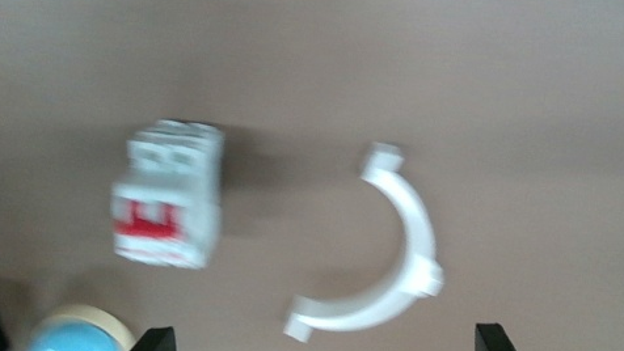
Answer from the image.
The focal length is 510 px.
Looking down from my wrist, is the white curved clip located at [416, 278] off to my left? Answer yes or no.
no
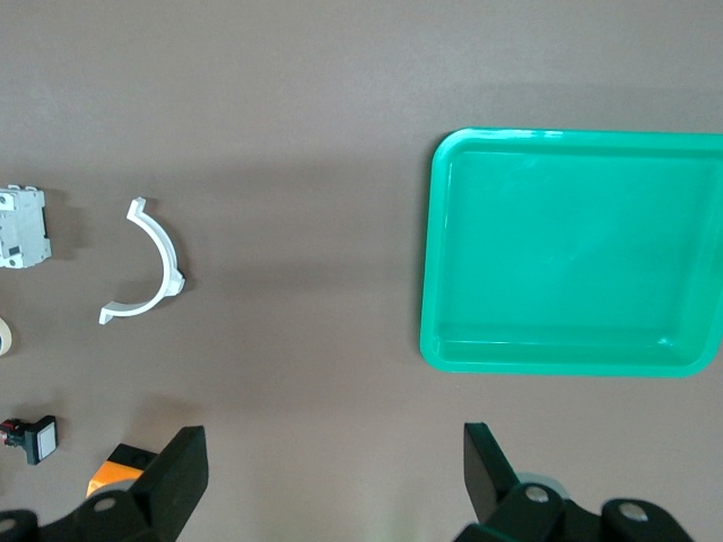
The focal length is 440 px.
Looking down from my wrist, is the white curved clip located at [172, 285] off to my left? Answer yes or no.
yes
